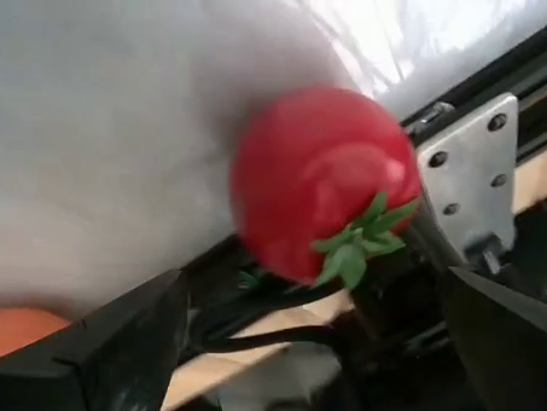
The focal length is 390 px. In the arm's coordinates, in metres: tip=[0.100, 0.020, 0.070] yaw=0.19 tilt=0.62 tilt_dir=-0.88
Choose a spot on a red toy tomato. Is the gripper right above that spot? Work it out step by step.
Red toy tomato: at (318, 181)
Going straight down, the gripper lands at: (275, 200)
Gap right in the picture ~ 0.012 m
Gap up in the picture ~ 0.009 m
Picture right, in the arm's axes = (cos(yaw), sin(yaw)) = (cos(0.19), sin(0.19)) = (0.982, 0.189)
Picture up, in the arm's axes = (-sin(yaw), cos(yaw)) = (-0.189, 0.982)
Move = gap right * picture right + gap up * picture up = 0.012 * (0.982, 0.189) + 0.009 * (-0.189, 0.982) = (0.010, 0.011) m
Goal = tip + move = (0.100, 0.020) + (0.010, 0.011) = (0.110, 0.031) m
Length of the move = sqrt(0.010**2 + 0.011**2) = 0.015 m
Lined up (within 0.02 m)? 0.015 < 0.02, so yes
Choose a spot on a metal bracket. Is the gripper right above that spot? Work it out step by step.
Metal bracket: at (467, 163)
Going straight down, the gripper lands at: (275, 200)
Gap right in the picture ~ 0.118 m
Gap up in the picture ~ -0.045 m (measured parallel to the ground, though from here the point appears above the landing spot)
Picture right, in the arm's axes = (cos(yaw), sin(yaw)) = (cos(0.19), sin(0.19)) = (0.982, 0.189)
Picture up, in the arm's axes = (-sin(yaw), cos(yaw)) = (-0.189, 0.982)
Move = gap right * picture right + gap up * picture up = 0.118 * (0.982, 0.189) + (-0.045) * (-0.189, 0.982) = (0.124, -0.022) m
Goal = tip + move = (0.100, 0.020) + (0.124, -0.022) = (0.224, -0.002) m
Length of the move = sqrt(0.124**2 + (-0.022)**2) = 0.126 m
Lined up (within 0.02 m)? 0.126 >= 0.02, so no
